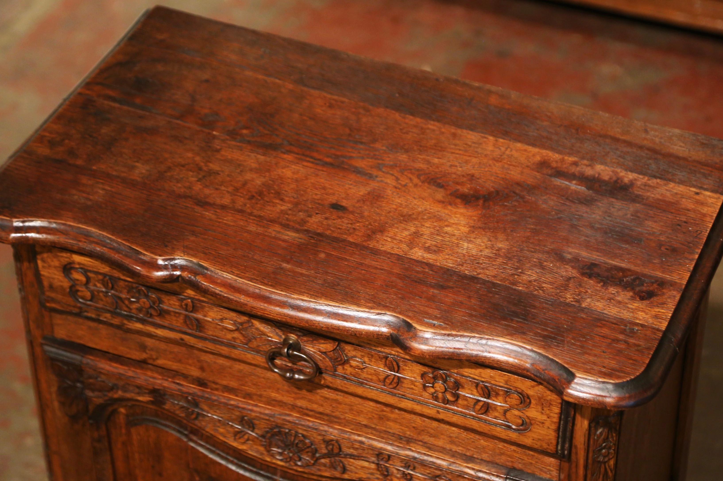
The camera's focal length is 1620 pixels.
> Tell me the distance from the viewpoint to the drawer front seen at (x=334, y=357).
A: 1.71 metres
B: 2.55 metres
C: 1.15 metres
A
> Does the brass ring pull handle fit in 0.03 metres of space side to side?
A: No
B: Yes
A
> What's the physical length of the carved flower motif seen at (x=290, y=447)?
A: 0.13 metres
B: 0.06 metres
C: 0.03 metres
B
